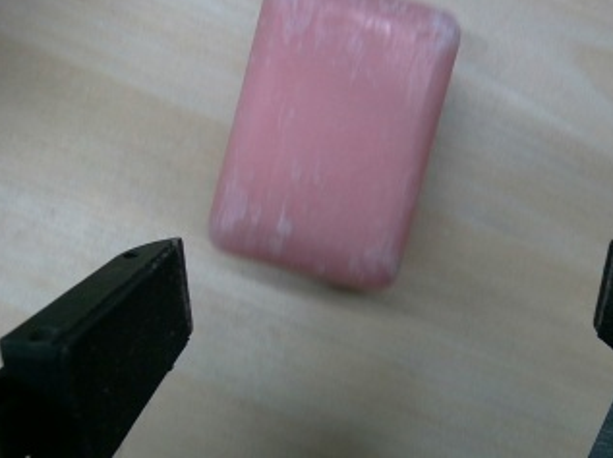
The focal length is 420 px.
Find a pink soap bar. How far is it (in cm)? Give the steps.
Position in the image: (354, 51)
Edge pixels: (236, 108), (426, 155)
Apparent span = √((426 − 236)² + (155 − 108)²) = 196 px
Actual span ≈ 5.2 cm
Distance from the camera = focal length × actual span ÷ apparent span = 420 × 5.2 ÷ 196 = 11.1 cm
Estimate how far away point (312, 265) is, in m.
0.112
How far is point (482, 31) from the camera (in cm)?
13.5
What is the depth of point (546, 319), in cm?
14.2
